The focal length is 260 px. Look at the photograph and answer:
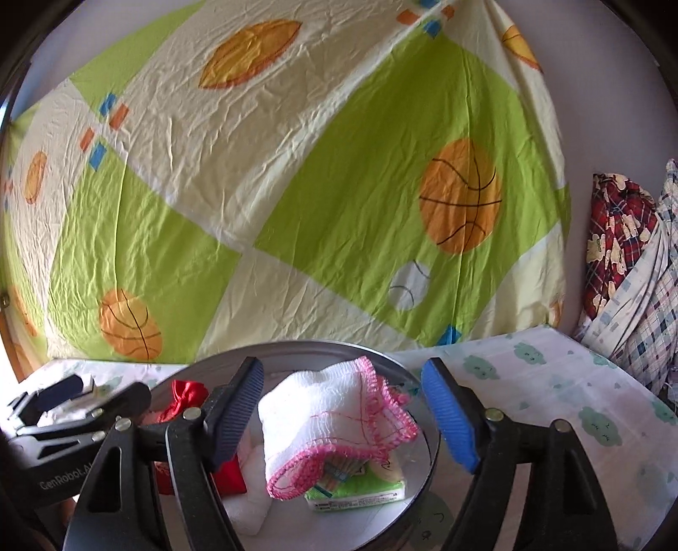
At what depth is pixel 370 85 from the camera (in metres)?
0.27

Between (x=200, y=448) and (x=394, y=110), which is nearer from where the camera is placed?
(x=200, y=448)

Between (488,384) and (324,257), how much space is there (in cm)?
26.6

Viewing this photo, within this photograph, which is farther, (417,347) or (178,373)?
(417,347)

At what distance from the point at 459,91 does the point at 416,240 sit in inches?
9.71

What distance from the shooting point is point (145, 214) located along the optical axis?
0.28 meters

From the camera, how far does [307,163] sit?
0.29 m

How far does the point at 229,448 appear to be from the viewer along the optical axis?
0.07 m

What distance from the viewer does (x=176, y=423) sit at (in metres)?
0.06

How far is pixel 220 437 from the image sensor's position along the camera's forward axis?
6.4 cm

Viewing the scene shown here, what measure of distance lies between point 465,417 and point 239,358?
0.27 meters

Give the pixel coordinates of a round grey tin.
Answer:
(296,350)

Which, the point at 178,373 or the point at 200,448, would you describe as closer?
the point at 200,448

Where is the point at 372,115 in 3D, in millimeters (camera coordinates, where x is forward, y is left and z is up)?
(288, -42, 206)

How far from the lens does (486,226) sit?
0.33 meters

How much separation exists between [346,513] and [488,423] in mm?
141

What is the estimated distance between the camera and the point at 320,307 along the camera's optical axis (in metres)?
0.36

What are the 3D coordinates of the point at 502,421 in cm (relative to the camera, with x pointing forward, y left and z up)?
(6.1, -5.2, -4.6)

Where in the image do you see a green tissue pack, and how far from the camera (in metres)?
(360,492), 0.125 metres
